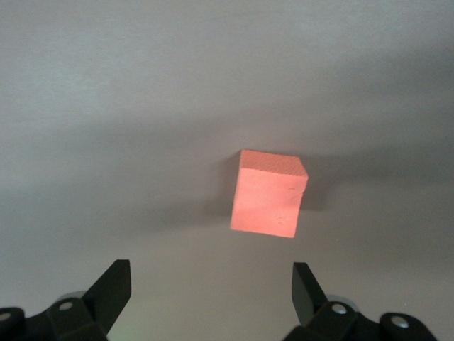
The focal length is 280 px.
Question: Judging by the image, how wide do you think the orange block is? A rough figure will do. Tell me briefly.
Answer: Around 6 cm, I'd say.

